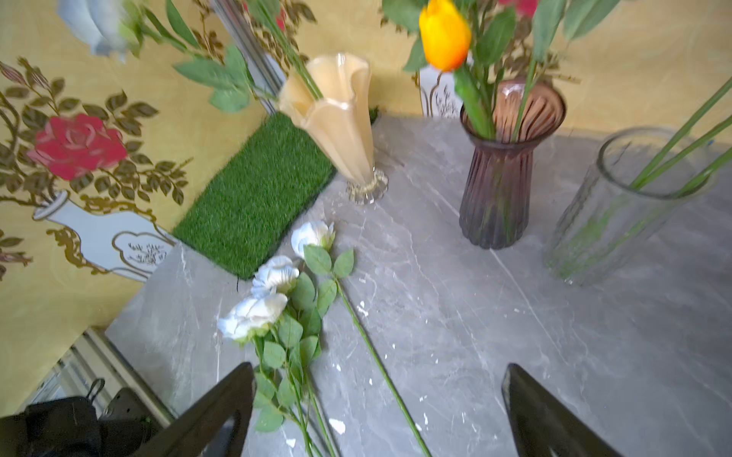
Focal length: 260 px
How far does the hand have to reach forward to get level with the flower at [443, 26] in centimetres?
Looking down the gripper's axis, the fingertips are behind the flower at [443, 26] by 15.1 centimetres.

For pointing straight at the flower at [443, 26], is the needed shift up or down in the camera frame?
In my own camera frame, to point at the flower at [443, 26] I have to go up.

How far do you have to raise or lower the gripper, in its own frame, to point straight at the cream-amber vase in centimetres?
In tool coordinates, the vertical delta from the gripper's pointing axis to the cream-amber vase is 5.7 centimetres up.

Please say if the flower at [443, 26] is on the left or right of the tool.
In this image, the flower at [443, 26] sits on the gripper's right.

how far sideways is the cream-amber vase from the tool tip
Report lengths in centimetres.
To be in line with the cream-amber vase, the fingertips should slide 5.7 centimetres left.

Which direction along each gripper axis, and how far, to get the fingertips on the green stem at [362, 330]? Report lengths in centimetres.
In the gripper's own frame, the offset from the fingertips to the green stem at [362, 330] is 2.0 centimetres left, 22.1 centimetres down and 22.9 centimetres forward.

